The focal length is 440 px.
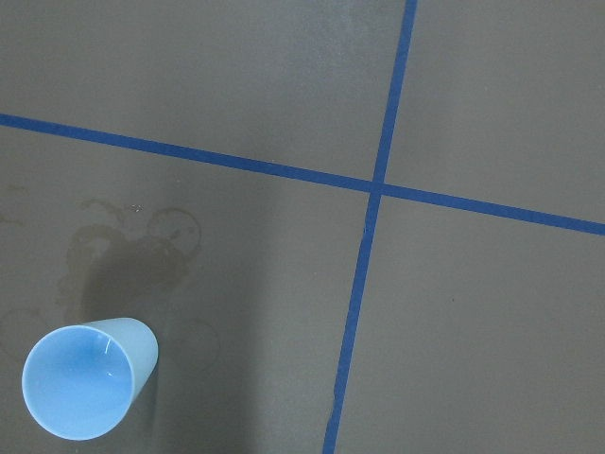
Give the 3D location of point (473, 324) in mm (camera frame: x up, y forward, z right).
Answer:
(-86, 376, 147)

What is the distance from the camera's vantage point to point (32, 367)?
11.48 inches

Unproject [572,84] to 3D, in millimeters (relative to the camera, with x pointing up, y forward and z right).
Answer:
(123, 379, 235)

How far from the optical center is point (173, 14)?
376 millimetres

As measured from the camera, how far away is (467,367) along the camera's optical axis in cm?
37.6

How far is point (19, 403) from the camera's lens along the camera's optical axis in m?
0.372

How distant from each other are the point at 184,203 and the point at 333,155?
5.28 inches

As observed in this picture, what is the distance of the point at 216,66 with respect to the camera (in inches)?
14.80

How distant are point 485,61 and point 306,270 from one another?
0.239 meters

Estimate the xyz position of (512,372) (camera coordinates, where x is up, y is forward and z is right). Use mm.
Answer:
(-127, 376, 182)

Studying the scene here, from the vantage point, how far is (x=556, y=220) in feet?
1.239

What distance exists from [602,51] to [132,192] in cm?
42.7

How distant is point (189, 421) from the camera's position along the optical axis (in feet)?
1.223

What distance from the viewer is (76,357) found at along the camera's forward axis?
1.113 ft

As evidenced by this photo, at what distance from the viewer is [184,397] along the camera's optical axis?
373 millimetres

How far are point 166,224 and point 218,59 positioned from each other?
0.490 ft

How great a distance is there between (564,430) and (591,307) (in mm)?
109

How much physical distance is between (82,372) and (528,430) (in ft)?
1.229
